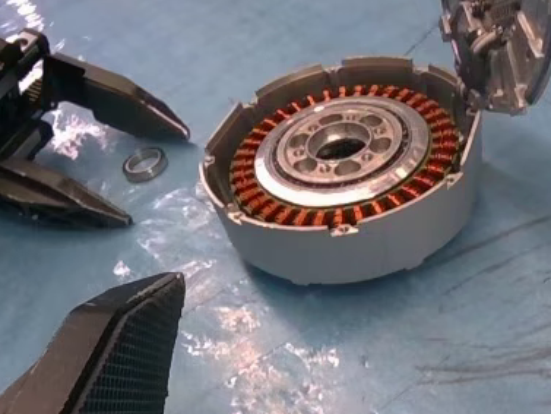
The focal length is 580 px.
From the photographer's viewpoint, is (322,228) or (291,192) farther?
(291,192)

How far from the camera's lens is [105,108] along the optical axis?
0.285m

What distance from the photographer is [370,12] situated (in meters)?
0.316

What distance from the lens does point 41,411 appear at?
0.065 metres

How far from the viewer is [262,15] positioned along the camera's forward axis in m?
0.351

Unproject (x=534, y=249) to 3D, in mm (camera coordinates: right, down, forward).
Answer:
(82, 13, 178)

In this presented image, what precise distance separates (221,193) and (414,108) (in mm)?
76

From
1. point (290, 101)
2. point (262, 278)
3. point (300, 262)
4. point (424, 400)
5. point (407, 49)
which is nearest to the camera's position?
point (424, 400)

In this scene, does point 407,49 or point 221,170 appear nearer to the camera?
point 221,170

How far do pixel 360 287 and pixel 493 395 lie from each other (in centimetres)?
5.4

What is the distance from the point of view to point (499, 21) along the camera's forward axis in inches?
6.44

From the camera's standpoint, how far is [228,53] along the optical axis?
12.87 inches

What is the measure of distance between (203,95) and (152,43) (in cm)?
8.8

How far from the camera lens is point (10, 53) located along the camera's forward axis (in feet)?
0.868

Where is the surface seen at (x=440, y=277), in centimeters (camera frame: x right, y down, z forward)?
(5.3, 2.2, 18.0)

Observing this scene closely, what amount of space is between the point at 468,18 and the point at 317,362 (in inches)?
4.64

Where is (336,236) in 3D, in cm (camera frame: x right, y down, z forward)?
(1.8, 0.8, 16.3)

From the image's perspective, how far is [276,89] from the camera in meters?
0.231

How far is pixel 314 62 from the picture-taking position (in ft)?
0.970

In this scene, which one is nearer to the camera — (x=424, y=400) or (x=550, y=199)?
(x=424, y=400)

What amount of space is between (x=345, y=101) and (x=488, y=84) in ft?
0.194

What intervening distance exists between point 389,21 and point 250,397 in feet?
0.710

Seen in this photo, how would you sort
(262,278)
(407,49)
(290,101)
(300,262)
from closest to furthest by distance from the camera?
(300,262) < (262,278) < (290,101) < (407,49)
